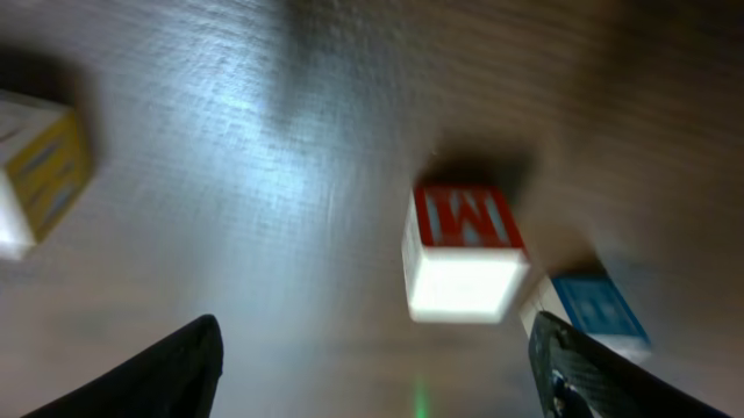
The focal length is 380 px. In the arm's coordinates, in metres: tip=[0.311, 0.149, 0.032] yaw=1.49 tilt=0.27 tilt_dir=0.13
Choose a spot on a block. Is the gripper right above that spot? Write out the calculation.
Block: pixel (44, 167)
Where the gripper would land: (361, 220)
Error right in the picture ≈ -0.082 m
Error up in the picture ≈ 0.033 m
Picture right, in the arm's axes = (cos(yaw), sin(yaw)) = (cos(1.49), sin(1.49)) = (0.081, 0.997)
Picture up, in the arm's axes = (-sin(yaw), cos(yaw)) = (-0.997, 0.081)
Move = error right × picture right + error up × picture up = -0.082 × (0.081, 0.997) + 0.033 × (-0.997, 0.081) = (-0.040, -0.079) m
Target = tip + move = (0.311, 0.149) + (-0.040, -0.079) = (0.271, 0.070) m
Distance to move = √((-0.040)² + (-0.079)²) = 0.089 m
Lined up (within 0.02 m)? 0.089 ≥ 0.02, so no
